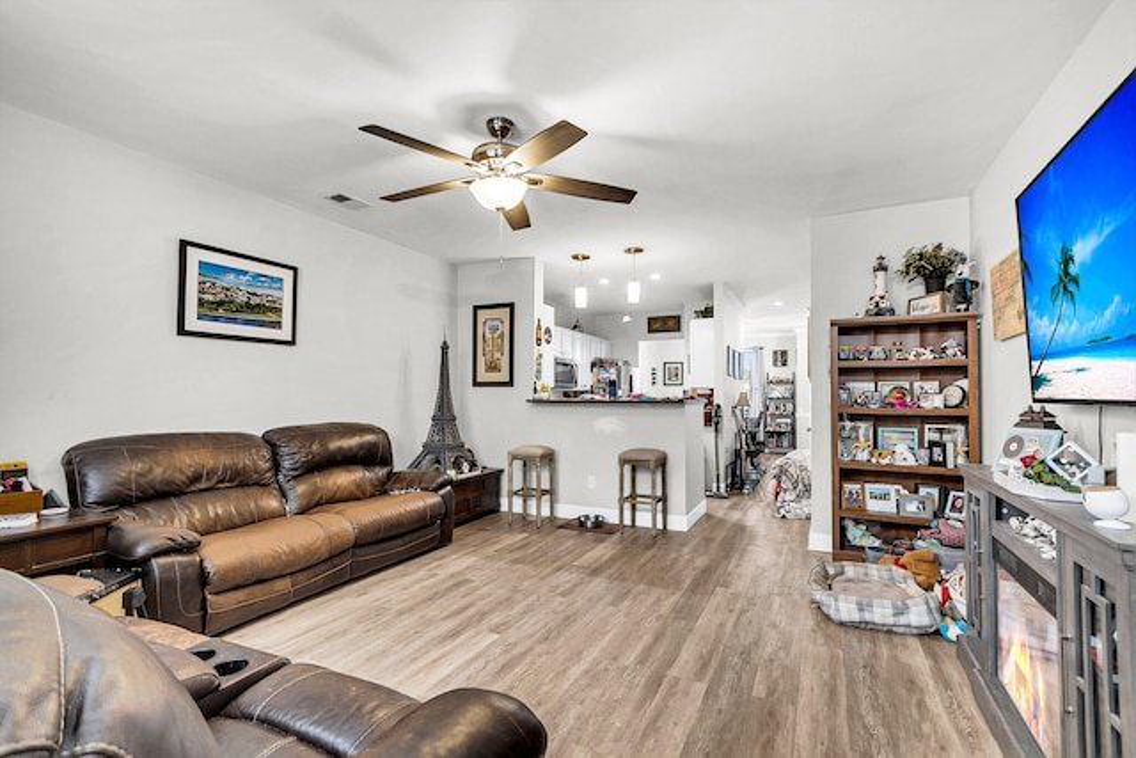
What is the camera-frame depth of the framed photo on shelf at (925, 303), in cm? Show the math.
Edge pixels: (907, 307), (947, 302)
Actual size across the view: about 27.9 cm
Size in the image = sqrt((947 - 907)^2 + (307 - 302)^2) = 40 px
Focal length: about 550 px
Depth = focal length * actual size / size in the image = 550 * 27.9 / 40 = 383.6 cm
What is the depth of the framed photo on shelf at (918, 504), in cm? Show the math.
Edge pixels: (897, 505), (934, 505)
Actual size across the view: about 26.0 cm
Size in the image = 934 - 897 = 37 px
Depth = focal length * actual size / size in the image = 550 * 26.0 / 37 = 386.5 cm
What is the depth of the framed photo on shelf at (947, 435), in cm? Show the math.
Edge pixels: (923, 433), (966, 434)
Actual size across the view: about 29.9 cm
Size in the image = sqrt((966 - 923)^2 + (434 - 433)^2) = 43 px
Depth = focal length * actual size / size in the image = 550 * 29.9 / 43 = 382.4 cm
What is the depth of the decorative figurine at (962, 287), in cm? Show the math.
Edge pixels: (969, 263), (953, 311)
Actual size across the view: about 33.5 cm
Size in the image = sqrt((969 - 953)^2 + (311 - 263)^2) = 51 px
Depth = focal length * actual size / size in the image = 550 * 33.5 / 51 = 361.3 cm
